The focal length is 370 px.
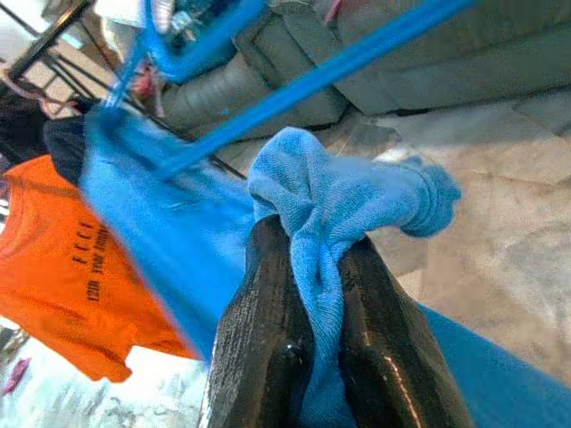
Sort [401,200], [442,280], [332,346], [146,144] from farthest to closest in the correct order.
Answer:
[442,280] → [146,144] → [401,200] → [332,346]

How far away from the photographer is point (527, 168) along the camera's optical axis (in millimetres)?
819

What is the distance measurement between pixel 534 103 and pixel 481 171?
0.749 ft

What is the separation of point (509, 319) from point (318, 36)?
0.871m

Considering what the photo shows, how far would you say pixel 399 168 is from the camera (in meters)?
0.094

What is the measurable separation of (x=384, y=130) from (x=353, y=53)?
1127 millimetres

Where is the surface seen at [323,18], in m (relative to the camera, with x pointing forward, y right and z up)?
(0.943, 0.097, 0.515)

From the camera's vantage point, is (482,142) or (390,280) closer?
(390,280)

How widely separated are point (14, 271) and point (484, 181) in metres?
0.994

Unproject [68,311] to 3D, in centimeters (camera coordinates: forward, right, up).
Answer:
(62.5, -38.6, -17.7)

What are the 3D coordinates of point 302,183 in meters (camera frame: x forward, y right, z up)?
(0.090, 0.004, 0.007)

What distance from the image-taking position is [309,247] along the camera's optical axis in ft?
0.224

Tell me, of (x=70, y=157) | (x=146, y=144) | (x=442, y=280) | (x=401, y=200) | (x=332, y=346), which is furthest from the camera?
(x=442, y=280)

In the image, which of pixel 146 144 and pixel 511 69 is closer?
pixel 146 144

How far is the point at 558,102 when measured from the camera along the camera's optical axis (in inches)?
34.01

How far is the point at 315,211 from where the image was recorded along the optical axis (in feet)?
0.255

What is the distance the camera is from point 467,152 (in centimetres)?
94.1

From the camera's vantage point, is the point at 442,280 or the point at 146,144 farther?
the point at 442,280

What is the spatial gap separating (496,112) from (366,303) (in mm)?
1090

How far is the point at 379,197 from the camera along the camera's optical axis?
0.081 metres

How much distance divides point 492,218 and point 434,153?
27.7cm

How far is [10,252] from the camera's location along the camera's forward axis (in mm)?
601

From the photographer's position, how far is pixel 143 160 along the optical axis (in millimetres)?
226
